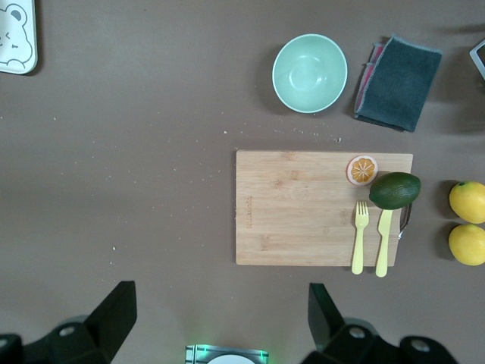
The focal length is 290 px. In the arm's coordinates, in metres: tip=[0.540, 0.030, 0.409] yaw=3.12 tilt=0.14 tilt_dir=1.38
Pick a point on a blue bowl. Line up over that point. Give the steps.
Blue bowl: pixel (311, 64)
Going straight down, the gripper lands at: (241, 161)
Error right in the picture ≈ 0.121 m
Error up in the picture ≈ 0.169 m
Picture right, in the arm's axes = (cos(yaw), sin(yaw)) = (cos(3.12), sin(3.12)) = (-1.000, 0.022)
Picture up, in the arm's axes = (-sin(yaw), cos(yaw)) = (-0.022, -1.000)
Move = error right · picture right + error up · picture up = 0.121 · (-1.000, 0.022) + 0.169 · (-0.022, -1.000) = (-0.125, -0.166) m
New position = tip + move = (0.540, 0.030) + (-0.125, -0.166) = (0.415, -0.136) m
Distance to move = √((-0.125)² + (-0.166)²) = 0.208 m
Lined up before moving (within 0.02 m)? 0.208 ≥ 0.02, so no
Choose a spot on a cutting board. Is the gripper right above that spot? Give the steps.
Cutting board: pixel (297, 197)
Going straight down, the gripper lands at: (241, 161)
Error right in the picture ≈ 0.108 m
Error up in the picture ≈ -0.070 m
Picture right, in the arm's axes = (cos(yaw), sin(yaw)) = (cos(3.12), sin(3.12)) = (-1.000, 0.022)
Picture up, in the arm's axes = (-sin(yaw), cos(yaw)) = (-0.022, -1.000)
Move = error right · picture right + error up · picture up = 0.108 · (-1.000, 0.022) + (-0.070) · (-0.022, -1.000) = (-0.106, 0.072) m
New position = tip + move = (0.540, 0.030) + (-0.106, 0.072) = (0.434, 0.102) m
Distance to move = √((-0.106)² + 0.072²) = 0.128 m
Lined up (within 0.02 m)? 0.128 ≥ 0.02, so no
